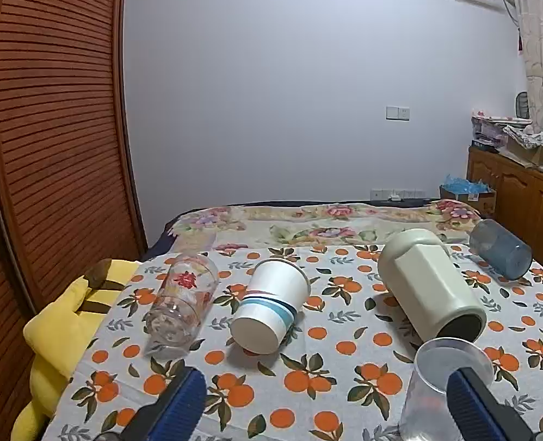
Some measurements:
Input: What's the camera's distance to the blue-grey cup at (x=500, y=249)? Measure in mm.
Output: Its depth is about 407 mm.
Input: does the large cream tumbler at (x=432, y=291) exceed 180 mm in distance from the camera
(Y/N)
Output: Y.
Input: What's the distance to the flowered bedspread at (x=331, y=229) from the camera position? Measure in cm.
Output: The camera is 128.4 cm from the flowered bedspread at (x=331, y=229).
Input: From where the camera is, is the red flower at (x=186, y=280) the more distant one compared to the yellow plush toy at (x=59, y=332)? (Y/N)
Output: N.
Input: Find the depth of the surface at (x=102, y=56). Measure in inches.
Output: It's 39.8 in away.
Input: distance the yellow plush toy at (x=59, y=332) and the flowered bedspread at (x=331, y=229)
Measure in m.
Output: Roughly 1.027 m.
